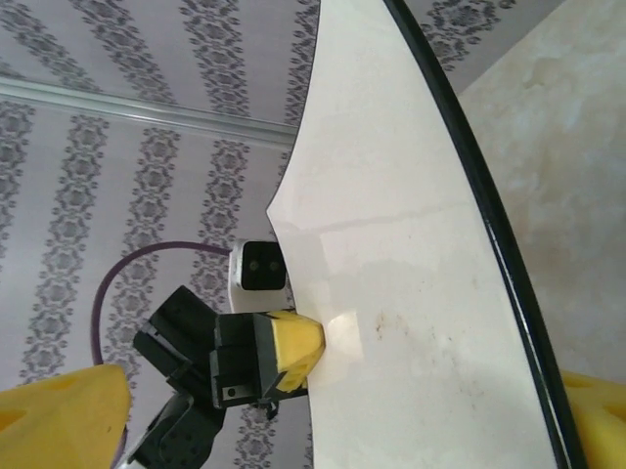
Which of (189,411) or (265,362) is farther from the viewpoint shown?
(189,411)

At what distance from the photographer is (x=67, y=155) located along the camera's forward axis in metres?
0.719

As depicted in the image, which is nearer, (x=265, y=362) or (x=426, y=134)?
(x=426, y=134)

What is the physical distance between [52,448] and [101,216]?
74.7 cm

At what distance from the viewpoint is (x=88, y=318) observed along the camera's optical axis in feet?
2.322

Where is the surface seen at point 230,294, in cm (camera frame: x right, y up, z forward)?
(-6.9, -4.7, 32.3)

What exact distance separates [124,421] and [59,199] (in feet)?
2.513

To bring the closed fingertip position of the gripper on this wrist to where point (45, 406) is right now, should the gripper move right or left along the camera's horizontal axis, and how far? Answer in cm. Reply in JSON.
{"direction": "left", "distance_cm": 4.9}

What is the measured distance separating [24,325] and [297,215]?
2.309 ft

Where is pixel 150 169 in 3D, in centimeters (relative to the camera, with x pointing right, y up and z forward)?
(-31.3, 13.3, 73.5)

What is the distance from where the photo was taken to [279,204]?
0.280m

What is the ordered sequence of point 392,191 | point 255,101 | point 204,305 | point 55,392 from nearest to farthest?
point 55,392 → point 392,191 → point 204,305 → point 255,101

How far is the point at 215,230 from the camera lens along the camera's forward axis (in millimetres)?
743

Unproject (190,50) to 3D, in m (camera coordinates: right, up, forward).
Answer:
(-0.168, 0.258, 0.523)

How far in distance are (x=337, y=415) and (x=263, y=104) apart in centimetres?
56.6

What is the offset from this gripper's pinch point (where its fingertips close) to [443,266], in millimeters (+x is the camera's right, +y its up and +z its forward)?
(33, 28, 6)

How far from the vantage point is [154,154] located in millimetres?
737

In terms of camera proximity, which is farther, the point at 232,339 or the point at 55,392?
the point at 232,339

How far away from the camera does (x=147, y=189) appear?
73.3 cm

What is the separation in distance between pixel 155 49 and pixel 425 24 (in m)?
0.366

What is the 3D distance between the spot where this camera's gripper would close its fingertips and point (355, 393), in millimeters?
100

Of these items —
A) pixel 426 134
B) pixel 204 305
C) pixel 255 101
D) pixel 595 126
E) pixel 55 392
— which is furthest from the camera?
pixel 255 101

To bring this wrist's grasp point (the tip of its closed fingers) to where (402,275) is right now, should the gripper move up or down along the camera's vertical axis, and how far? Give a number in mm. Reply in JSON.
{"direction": "up", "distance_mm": 24}

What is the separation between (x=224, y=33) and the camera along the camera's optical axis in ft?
1.558

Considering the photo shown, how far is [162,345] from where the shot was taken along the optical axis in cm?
35.1

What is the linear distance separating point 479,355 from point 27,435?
0.087 metres

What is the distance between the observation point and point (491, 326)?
0.081 metres
